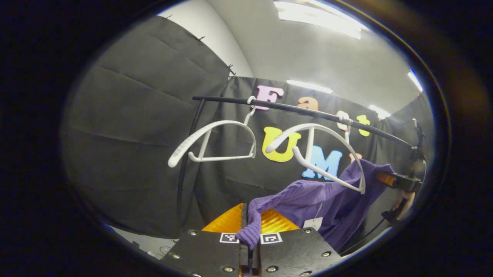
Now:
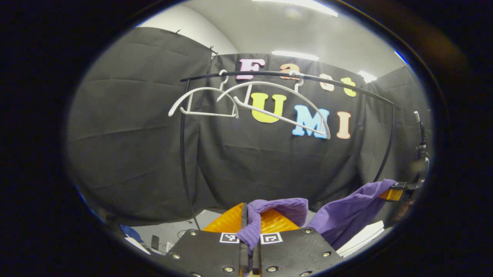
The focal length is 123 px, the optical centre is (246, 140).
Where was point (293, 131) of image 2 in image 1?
[303, 173]
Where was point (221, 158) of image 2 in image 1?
[220, 191]
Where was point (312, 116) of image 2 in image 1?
[325, 158]
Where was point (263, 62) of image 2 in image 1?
[282, 92]
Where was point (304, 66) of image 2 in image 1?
[323, 101]
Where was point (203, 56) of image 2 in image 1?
[220, 74]
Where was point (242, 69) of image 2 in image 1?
[258, 97]
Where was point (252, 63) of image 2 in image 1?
[270, 92]
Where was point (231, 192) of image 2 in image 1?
hidden
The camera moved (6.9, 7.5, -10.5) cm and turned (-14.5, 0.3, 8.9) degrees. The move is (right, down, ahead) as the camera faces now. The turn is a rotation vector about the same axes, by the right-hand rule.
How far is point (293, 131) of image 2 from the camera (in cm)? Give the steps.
Same point in image 1: (303, 173)
Lens distortion: too large to triangulate
Depth by eye ≈ 98.9 cm
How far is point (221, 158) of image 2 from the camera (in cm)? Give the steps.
Same point in image 1: (220, 191)
Lens distortion: too large to triangulate
Depth by eye ≈ 114.2 cm
